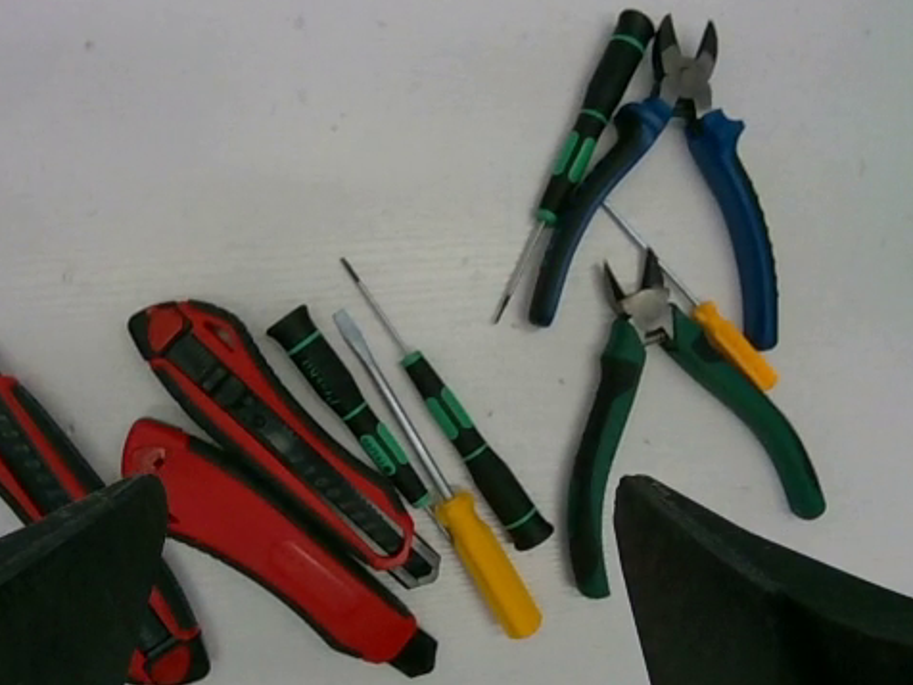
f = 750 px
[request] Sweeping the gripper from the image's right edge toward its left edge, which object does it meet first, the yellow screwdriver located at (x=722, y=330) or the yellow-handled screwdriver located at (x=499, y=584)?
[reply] The yellow screwdriver.
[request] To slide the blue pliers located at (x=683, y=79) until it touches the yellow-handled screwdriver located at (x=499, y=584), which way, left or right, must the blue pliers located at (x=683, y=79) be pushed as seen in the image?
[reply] Left.
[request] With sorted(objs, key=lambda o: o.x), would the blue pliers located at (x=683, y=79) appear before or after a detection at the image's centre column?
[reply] After.
